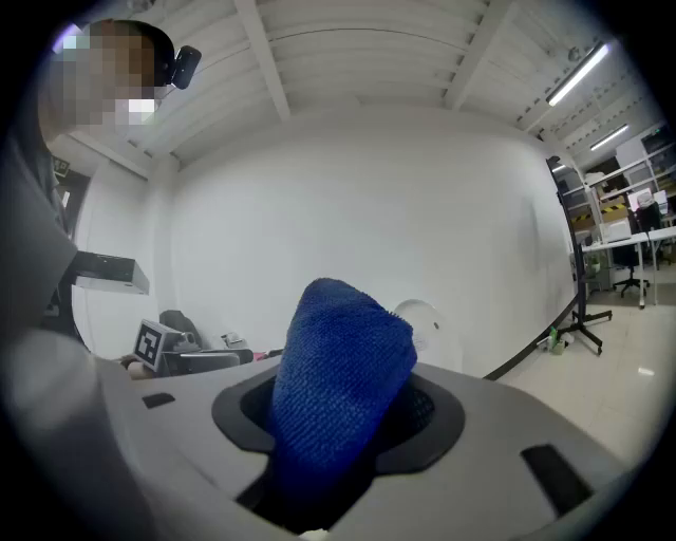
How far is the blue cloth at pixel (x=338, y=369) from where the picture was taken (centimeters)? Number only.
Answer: 5.7
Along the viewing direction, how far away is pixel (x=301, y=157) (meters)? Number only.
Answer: 0.941
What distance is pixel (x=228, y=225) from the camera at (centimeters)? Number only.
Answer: 94.5
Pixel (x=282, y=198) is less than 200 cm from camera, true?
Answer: yes
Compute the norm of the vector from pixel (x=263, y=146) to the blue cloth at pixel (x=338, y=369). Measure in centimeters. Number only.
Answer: 146.7
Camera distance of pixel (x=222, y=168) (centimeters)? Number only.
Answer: 98.8
